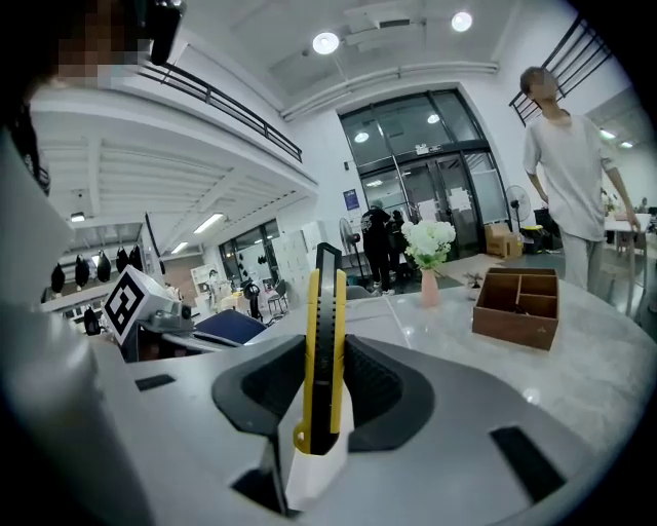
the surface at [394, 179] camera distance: 129.3 inches
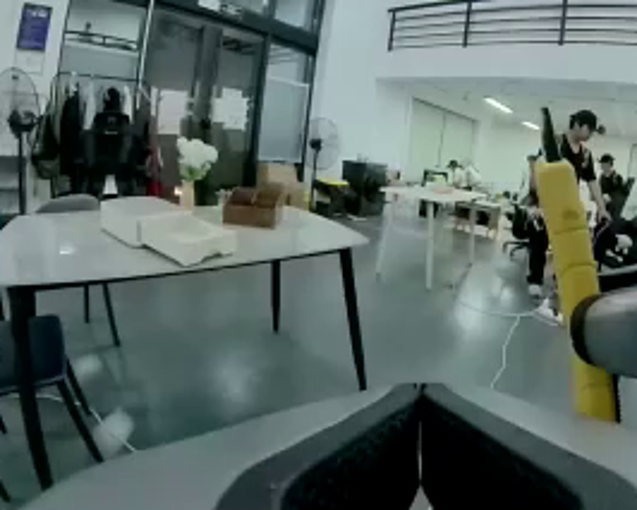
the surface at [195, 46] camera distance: 166.7 inches
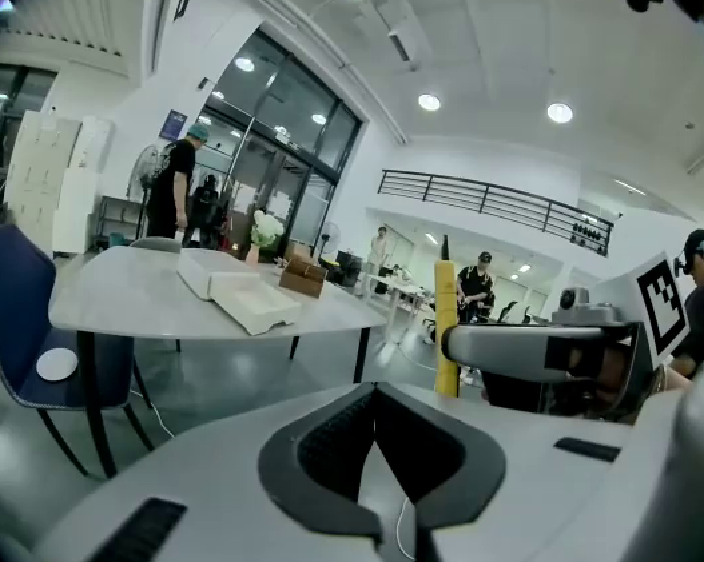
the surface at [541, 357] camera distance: 3.1 inches
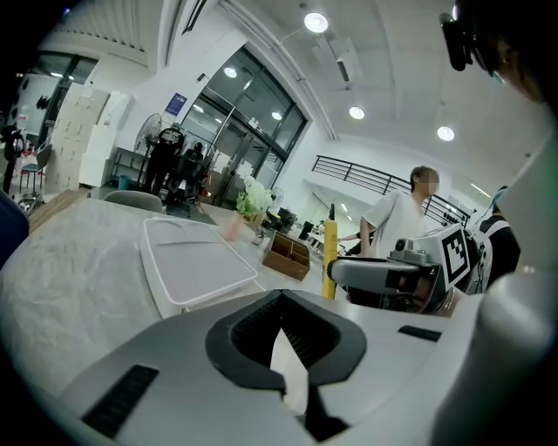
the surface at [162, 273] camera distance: 6.5 inches
